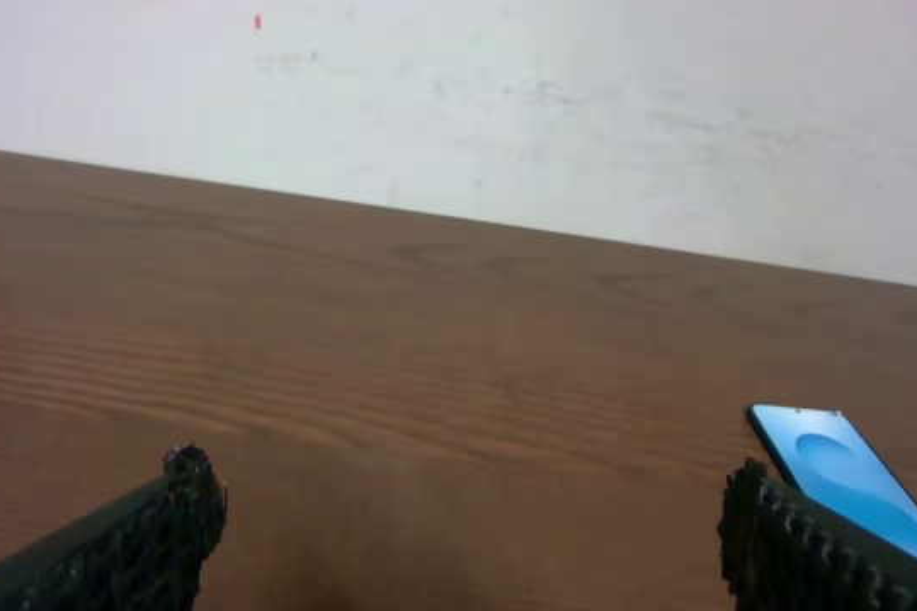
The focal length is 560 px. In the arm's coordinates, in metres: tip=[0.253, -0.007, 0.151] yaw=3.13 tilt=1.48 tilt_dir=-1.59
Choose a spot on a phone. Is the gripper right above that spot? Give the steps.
Phone: at (825, 458)
Spot straight below the gripper: below the picture
Offset right in the picture: about 0.260 m
Offset up in the picture: about 0.194 m
Picture right, in the arm's axes = (cos(yaw), sin(yaw)) = (cos(3.13), sin(3.13)) = (-1.000, 0.012)
Picture up, in the arm's axes = (-sin(yaw), cos(yaw)) = (-0.012, -1.000)
Move = offset right * picture right + offset up * picture up = 0.260 * (-1.000, 0.012) + 0.194 * (-0.012, -1.000) = (-0.262, -0.191) m
Target = tip + move = (0.253, -0.007) + (-0.262, -0.191) = (-0.009, -0.198) m
Length of the move = sqrt((-0.262)^2 + (-0.191)^2) = 0.324 m
Lined up (within 0.02 m)? 0.324 >= 0.02, so no
